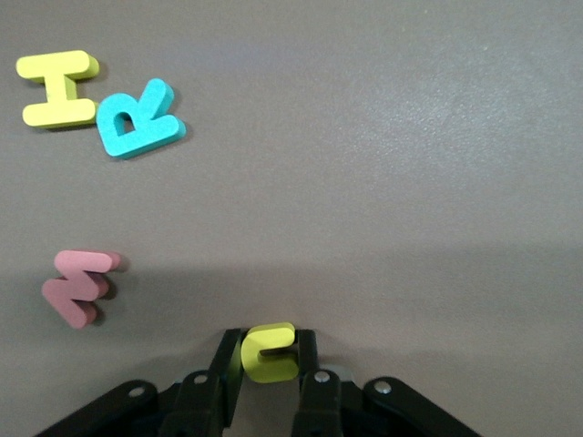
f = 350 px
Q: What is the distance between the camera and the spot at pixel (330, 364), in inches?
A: 6.3
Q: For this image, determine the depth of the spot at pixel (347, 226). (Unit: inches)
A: 6.1
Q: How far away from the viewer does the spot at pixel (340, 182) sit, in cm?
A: 15.5
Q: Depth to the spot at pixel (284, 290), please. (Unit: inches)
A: 6.2
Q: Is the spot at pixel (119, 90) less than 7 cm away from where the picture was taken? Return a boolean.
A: false
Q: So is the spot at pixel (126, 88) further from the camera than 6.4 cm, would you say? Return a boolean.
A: true
